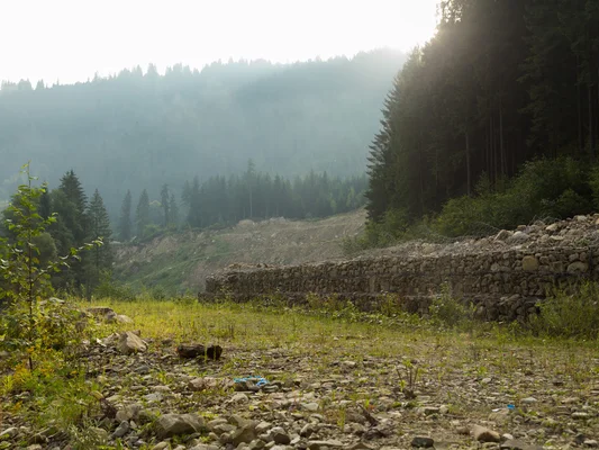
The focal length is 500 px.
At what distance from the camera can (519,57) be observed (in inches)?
1142

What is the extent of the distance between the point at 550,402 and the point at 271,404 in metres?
2.36

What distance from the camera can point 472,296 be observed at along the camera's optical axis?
38.4 feet

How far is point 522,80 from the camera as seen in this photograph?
26.6 metres

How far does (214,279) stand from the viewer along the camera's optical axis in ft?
75.1

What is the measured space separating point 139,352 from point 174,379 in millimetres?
1910

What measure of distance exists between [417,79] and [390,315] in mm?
28761

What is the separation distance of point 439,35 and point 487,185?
46.1 feet

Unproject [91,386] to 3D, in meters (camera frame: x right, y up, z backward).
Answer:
(-2.10, -1.63, -4.97)

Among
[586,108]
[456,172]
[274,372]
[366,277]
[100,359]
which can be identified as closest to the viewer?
[274,372]

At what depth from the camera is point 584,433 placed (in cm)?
338

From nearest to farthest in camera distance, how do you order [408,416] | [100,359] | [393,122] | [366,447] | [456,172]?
[366,447] → [408,416] → [100,359] → [456,172] → [393,122]

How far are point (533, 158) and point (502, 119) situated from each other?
4269 millimetres

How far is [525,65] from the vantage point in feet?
87.7

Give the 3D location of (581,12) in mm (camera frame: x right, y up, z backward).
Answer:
(13473, 10122, -24066)

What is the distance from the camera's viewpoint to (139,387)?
5.17m

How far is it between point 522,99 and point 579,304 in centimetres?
2350

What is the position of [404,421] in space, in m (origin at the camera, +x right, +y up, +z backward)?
(0.80, -1.50, -3.82)

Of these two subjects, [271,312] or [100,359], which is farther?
[271,312]

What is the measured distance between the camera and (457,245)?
15402 mm

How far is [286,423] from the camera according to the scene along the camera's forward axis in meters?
3.81

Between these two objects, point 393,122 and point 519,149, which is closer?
point 519,149

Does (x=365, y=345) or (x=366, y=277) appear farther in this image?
(x=366, y=277)
